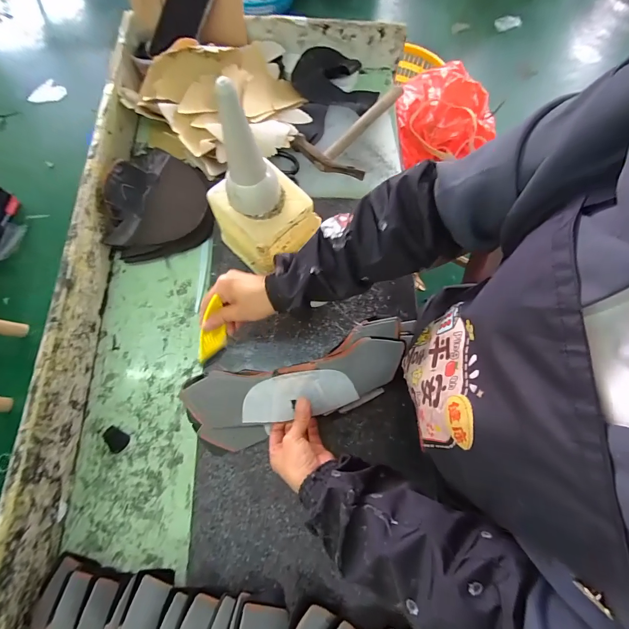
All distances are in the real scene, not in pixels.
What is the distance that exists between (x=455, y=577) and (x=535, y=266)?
0.241 m

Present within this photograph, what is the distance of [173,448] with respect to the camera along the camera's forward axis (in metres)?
0.490

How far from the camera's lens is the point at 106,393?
0.508m

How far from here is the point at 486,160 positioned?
26.2 cm

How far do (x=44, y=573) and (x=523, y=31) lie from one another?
2.922m

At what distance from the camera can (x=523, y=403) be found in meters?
0.206

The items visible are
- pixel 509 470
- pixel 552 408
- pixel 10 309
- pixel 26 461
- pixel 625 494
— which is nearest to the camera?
pixel 625 494

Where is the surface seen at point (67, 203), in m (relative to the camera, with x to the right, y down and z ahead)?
(-1.099, -0.492, 1.446)

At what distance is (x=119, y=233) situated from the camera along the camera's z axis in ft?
1.770

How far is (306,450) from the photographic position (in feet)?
1.215

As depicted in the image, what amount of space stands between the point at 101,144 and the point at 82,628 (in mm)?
656

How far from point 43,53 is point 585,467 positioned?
258.6cm

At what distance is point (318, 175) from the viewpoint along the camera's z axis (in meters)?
0.596

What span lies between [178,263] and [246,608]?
496mm

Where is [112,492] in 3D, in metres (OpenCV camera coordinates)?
(-0.290, 0.255, 0.468)

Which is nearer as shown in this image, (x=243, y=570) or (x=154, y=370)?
(x=243, y=570)

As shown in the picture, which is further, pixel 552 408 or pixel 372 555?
pixel 372 555

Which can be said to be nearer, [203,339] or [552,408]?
[552,408]

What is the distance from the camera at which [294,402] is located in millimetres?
422

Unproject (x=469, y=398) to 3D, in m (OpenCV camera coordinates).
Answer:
(0.122, 0.066, 0.257)

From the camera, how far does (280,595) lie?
412 mm

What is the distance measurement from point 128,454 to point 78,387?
125 millimetres

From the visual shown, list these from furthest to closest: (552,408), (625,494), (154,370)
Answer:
(154,370) > (552,408) > (625,494)
